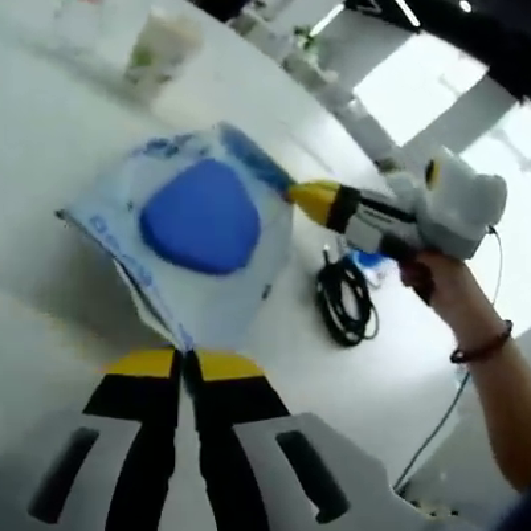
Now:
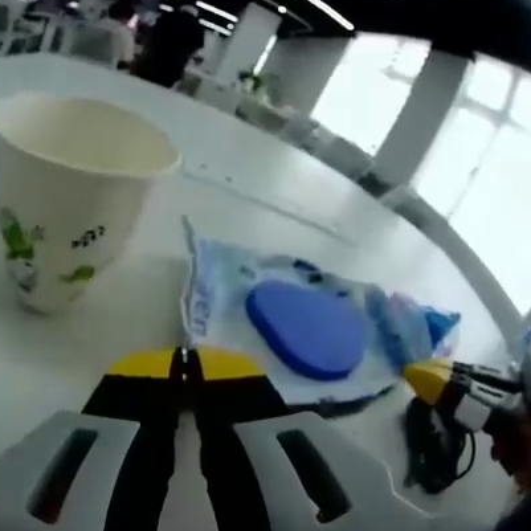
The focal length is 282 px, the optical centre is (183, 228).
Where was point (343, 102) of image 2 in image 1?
[387, 88]
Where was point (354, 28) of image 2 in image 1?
[419, 26]
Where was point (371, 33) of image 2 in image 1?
[435, 37]
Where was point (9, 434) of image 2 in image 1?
[114, 130]
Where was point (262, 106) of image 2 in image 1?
[309, 65]
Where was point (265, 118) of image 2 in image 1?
[308, 78]
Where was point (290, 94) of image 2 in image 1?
[339, 63]
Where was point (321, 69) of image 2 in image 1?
[376, 51]
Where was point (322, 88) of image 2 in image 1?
[372, 68]
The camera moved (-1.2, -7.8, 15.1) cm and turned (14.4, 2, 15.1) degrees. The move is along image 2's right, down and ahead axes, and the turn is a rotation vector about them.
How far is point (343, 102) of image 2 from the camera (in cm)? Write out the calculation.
Same point in image 1: (387, 88)
Lens distortion: too large to triangulate
Depth by eye ≈ 317.4 cm
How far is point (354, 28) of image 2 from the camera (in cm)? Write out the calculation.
Same point in image 1: (419, 26)
Lens distortion: too large to triangulate
Depth by eye ≈ 284.4 cm
